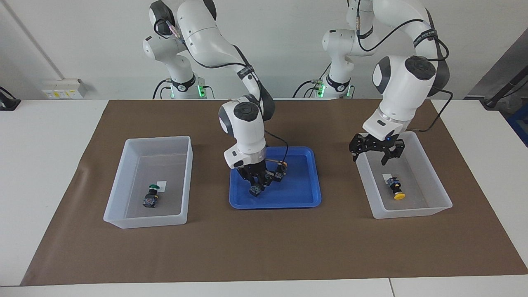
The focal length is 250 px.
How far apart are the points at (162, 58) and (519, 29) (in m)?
2.268
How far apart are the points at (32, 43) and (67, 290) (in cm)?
162.6
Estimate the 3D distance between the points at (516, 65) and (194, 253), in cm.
304.8
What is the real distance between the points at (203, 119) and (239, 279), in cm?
69.4
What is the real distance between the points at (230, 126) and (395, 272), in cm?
69.0
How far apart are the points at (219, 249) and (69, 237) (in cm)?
50.1
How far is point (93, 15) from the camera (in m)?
1.492
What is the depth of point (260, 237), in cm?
85.7
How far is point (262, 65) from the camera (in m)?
1.841
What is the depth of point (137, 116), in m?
1.166
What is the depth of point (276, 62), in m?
1.822
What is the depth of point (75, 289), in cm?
75.6
